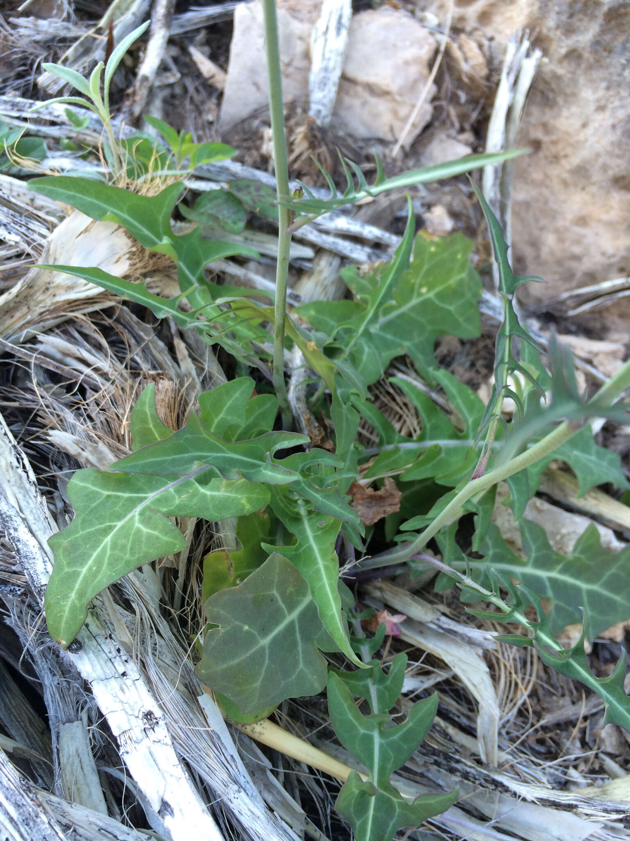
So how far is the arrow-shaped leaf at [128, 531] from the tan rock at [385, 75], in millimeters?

293mm

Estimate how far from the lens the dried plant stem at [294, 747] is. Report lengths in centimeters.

28.0cm

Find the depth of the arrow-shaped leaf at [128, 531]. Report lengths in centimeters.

25.8cm

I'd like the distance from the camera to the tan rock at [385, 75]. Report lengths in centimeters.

41.5cm

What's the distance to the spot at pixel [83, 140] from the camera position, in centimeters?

37.3cm

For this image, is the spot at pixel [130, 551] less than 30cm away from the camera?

yes

